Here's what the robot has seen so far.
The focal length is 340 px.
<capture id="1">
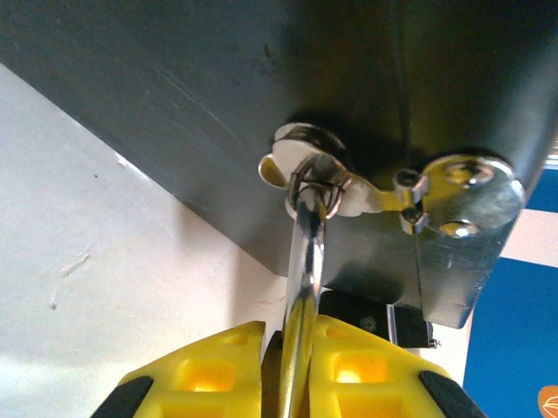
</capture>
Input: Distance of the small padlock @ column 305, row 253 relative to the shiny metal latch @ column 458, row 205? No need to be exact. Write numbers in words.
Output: One inch.
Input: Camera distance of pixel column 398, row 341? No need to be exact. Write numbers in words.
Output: Seven inches.
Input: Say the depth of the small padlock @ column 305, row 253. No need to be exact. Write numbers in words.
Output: Two inches.
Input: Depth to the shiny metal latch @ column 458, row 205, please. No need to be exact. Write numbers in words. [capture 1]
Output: Two inches.
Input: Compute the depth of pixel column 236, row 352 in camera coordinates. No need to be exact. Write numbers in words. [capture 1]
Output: Three inches.
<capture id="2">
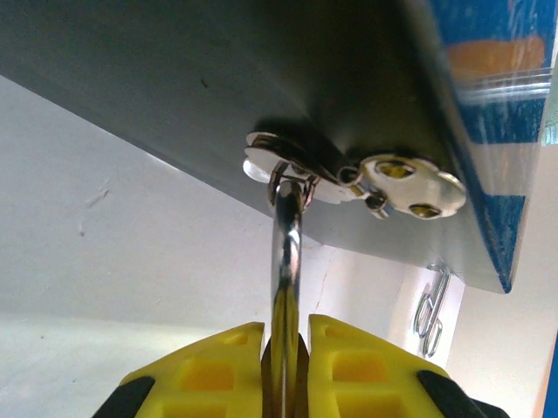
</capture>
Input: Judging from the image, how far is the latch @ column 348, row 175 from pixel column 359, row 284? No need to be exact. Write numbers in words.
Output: Seven inches.
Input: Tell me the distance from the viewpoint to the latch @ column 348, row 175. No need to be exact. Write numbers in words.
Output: Three inches.
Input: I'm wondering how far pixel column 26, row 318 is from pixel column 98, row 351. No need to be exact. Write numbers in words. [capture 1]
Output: One inch.
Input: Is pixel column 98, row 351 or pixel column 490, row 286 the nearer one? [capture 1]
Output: Pixel column 98, row 351.
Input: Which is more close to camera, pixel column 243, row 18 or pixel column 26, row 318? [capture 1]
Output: Pixel column 243, row 18.
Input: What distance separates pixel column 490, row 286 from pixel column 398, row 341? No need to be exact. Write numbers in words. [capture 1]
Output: Twenty-two inches.
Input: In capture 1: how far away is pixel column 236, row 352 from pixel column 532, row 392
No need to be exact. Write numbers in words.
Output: Twenty-seven inches.
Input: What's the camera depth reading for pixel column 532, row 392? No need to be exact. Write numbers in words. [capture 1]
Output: Twenty-one inches.
